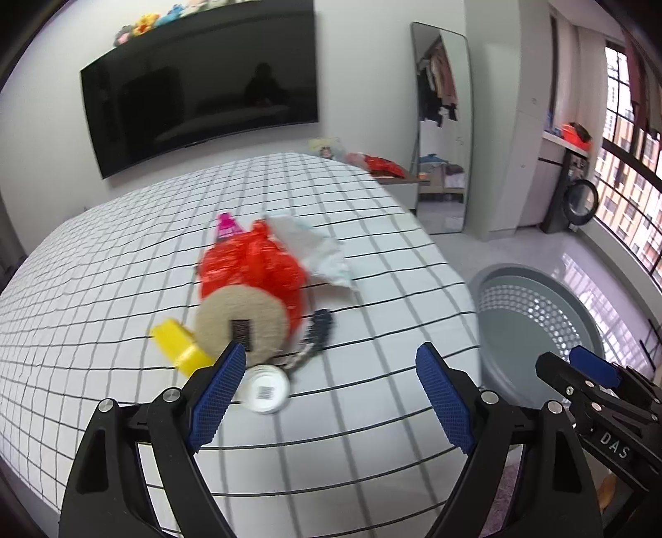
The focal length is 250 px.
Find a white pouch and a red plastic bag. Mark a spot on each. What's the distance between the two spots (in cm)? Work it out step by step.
White pouch: at (319, 253), depth: about 22.0 cm
Red plastic bag: at (253, 265), depth: about 20.2 cm
Offset across the image: about 5.5 cm
Depth offset = 22.0 - 20.2 = 1.8 cm
Straight-line distance = sqrt(offset across the image^2 + depth offset^2) = sqrt(5.5^2 + 1.8^2) = 5.8 cm
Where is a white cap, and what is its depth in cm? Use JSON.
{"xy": [265, 389], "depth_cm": 18.5}
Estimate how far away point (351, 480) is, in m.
0.132
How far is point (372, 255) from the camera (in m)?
0.307
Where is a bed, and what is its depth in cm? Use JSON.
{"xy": [124, 290], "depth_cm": 27.2}
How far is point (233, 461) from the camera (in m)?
0.140
